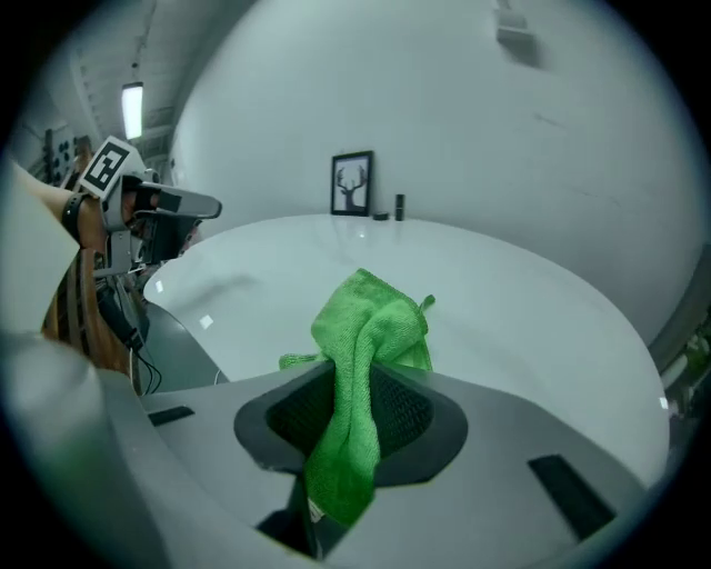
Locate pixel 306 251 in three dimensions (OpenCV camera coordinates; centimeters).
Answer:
(-10.3, -5.8, 33.0)

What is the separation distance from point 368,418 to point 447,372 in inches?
2.84

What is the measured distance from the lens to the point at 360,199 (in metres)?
0.502

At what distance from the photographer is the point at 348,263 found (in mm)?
273

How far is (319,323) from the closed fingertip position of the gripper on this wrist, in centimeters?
3.4

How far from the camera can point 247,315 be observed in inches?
7.50

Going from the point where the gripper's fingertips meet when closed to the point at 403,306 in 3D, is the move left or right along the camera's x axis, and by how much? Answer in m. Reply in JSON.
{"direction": "right", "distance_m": 0.042}

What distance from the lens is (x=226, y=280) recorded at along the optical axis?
10.47 inches

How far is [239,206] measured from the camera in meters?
0.933

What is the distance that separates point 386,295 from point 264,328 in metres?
0.139

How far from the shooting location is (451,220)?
1.375ft

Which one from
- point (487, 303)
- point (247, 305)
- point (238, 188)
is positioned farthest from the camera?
point (238, 188)

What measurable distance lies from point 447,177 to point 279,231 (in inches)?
19.79

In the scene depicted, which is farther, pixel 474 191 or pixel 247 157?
pixel 247 157

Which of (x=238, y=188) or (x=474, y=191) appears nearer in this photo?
(x=474, y=191)

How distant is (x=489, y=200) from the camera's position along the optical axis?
34.1cm

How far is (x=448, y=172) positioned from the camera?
14.33 inches

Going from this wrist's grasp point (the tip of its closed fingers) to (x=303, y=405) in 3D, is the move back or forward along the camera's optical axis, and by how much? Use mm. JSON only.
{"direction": "back", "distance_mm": 39}

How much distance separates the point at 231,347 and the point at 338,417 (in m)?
0.137

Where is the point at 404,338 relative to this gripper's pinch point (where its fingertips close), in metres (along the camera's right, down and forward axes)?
(0.040, -0.013, 0.003)

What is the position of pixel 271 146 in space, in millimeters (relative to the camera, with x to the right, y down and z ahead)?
(-384, -607, 590)

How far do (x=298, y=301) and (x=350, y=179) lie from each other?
1.514 ft

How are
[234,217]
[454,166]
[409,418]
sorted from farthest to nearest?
[234,217], [454,166], [409,418]

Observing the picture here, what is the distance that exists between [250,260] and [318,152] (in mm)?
469

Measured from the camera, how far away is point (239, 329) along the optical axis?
170mm

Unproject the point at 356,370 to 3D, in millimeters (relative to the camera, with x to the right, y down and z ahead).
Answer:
(0, 60, 104)

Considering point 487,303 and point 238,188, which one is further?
point 238,188
